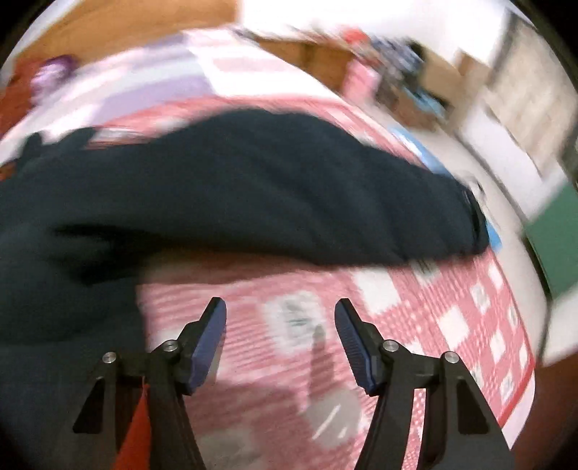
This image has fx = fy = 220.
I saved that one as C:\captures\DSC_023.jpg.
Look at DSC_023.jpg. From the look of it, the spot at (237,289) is 6.3 inches from the camera.
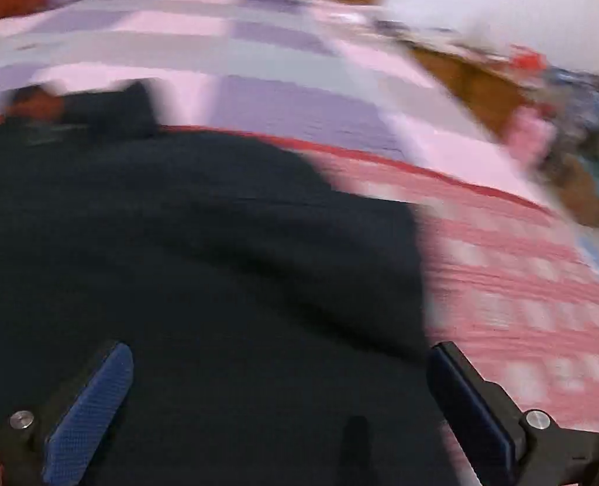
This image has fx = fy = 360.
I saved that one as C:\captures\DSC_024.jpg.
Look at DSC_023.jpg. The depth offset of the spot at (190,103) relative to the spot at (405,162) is 3.3 inches.
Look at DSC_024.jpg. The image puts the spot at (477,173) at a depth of 21.0 inches.
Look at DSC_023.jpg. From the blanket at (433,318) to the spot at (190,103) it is 18.8 inches.
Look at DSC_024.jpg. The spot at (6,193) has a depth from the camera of 8.2 inches.
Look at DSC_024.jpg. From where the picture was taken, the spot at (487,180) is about 20.8 inches away.
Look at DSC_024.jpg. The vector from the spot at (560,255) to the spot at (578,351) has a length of 7.4 inches.
